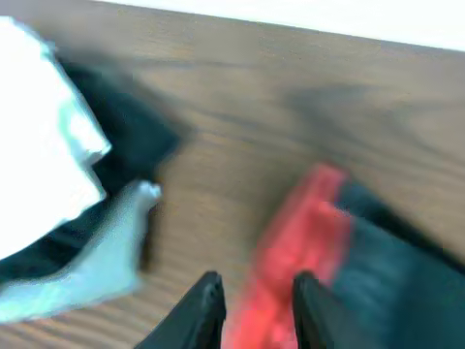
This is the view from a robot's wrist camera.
Looking at the image, is the black fabric at (143,140) situated on the gripper's left or right?
left
Camera frame question: should the TCP go up or down to point at the white garment at (25,139)?
up
Which direction and how far sideways to align the fingertips with the white garment at (25,139) in inches? Digits only. Positive means right.
-5.2
Along the line the hand is pointing, how far ahead of the fingertips does the black fabric at (143,140) lie in inches? Digits only.
6.0
Would moving the gripper 2 inches in its pointing direction leave it still before the white garment at (25,139)? (Y/N)
Y
